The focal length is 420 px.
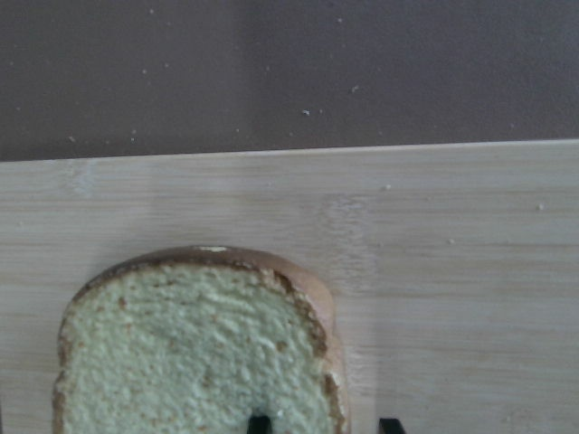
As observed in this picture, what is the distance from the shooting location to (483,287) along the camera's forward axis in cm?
14.9

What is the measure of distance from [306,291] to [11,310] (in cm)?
13.3

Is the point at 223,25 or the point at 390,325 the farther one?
the point at 223,25

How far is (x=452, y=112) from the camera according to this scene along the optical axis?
162mm

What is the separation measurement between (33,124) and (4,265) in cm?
6.5

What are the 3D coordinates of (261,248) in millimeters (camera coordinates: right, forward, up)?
(-11, 162, -13)

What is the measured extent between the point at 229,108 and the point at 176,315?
0.09 m

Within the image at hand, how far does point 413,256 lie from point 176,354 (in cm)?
9.2

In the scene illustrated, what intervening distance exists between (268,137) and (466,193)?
80 millimetres

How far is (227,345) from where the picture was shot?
0.479ft

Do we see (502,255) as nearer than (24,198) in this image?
Yes

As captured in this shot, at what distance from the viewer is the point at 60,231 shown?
0.18 metres

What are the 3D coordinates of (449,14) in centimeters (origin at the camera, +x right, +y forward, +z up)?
(6.1, 16.0, 7.8)

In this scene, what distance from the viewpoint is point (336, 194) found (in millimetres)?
156

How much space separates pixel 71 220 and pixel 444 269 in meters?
0.15

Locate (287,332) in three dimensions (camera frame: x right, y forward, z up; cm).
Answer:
(-0.1, 14.3, -4.0)

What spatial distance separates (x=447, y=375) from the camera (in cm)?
15.2

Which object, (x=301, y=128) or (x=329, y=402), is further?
(x=301, y=128)

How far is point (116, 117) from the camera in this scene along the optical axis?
0.19 m

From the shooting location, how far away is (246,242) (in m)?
0.16

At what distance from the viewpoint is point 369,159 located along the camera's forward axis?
154 mm
